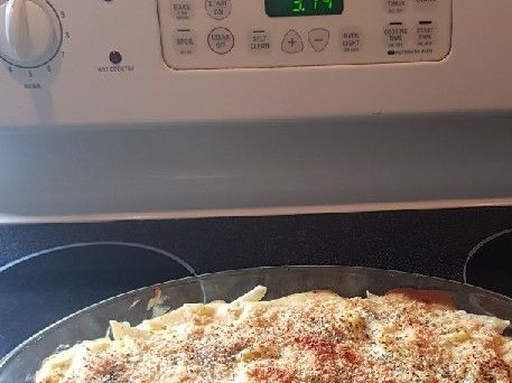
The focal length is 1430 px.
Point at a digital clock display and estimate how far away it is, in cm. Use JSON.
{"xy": [304, 0], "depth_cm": 122.3}
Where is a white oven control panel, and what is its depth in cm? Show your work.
Pixel: (305, 19)
Endpoints: (159, 24), (450, 12)
Span in the image = √((450 − 159)² + (24 − 12)²) = 291 px
Physical span ≈ 25.0 cm
Distance = focal length × physical span ÷ span in the image = 1430 × 25.0 ÷ 291 = 122.9 cm
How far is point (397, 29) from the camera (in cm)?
124.0
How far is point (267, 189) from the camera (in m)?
1.370
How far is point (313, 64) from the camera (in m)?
1.242
